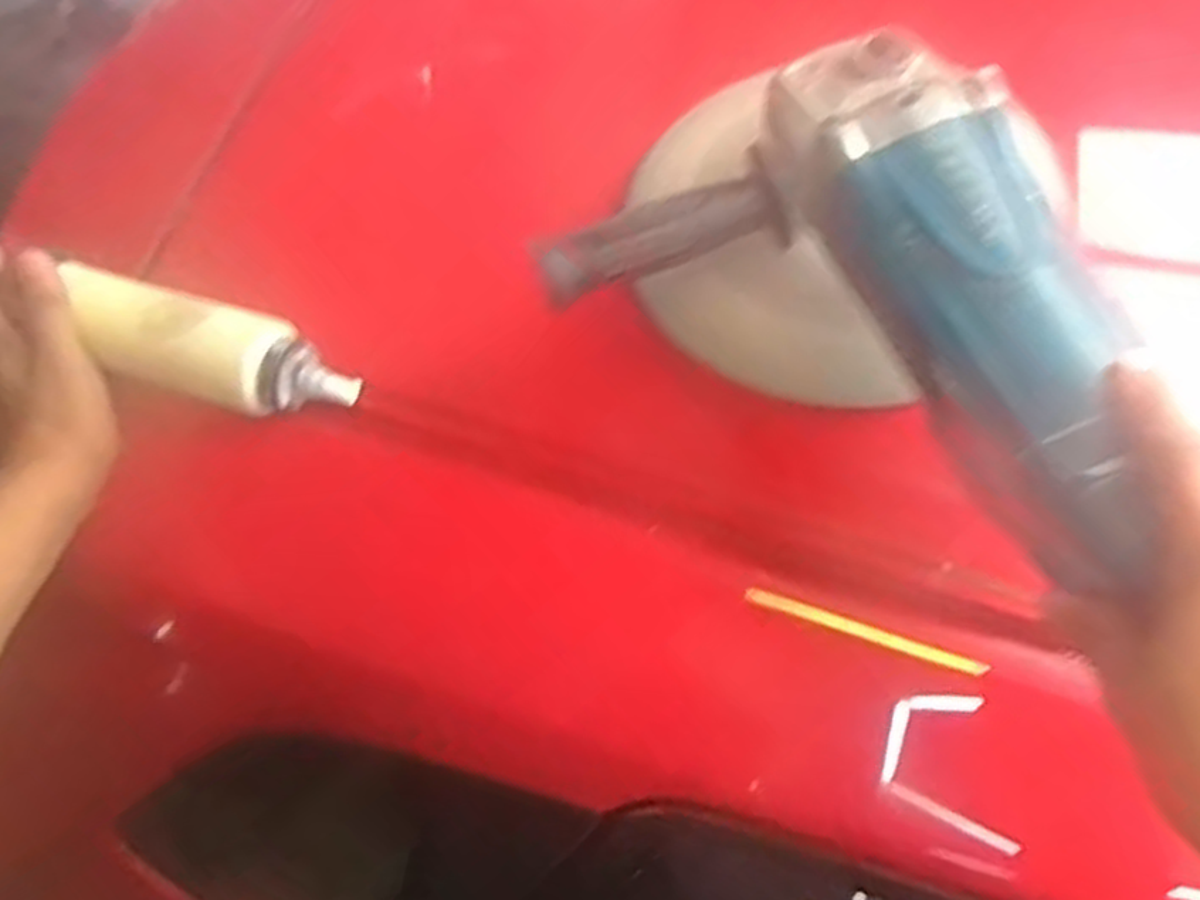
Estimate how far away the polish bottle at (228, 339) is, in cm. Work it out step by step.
Edges: (70, 306), (363, 389)
Actual size ≈ 16.8 cm
Apparent size = √((363 − 70)² + (389 − 306)²) = 305 px
Focal length ≈ 1000 px
Distance = focal length × actual size ÷ apparent size = 1000 × 16.8 ÷ 305 = 55.1 cm
